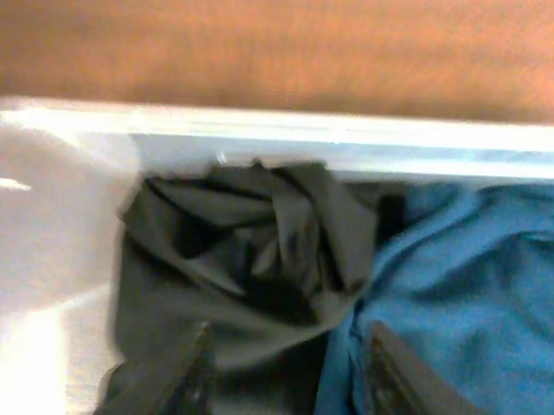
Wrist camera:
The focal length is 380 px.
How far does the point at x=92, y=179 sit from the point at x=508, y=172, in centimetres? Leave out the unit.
23.2
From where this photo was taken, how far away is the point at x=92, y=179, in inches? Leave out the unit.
8.9
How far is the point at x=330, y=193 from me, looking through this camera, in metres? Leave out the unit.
0.182
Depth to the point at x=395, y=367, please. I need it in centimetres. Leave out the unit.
6.8
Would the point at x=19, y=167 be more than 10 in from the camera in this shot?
no
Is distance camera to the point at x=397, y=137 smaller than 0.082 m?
no
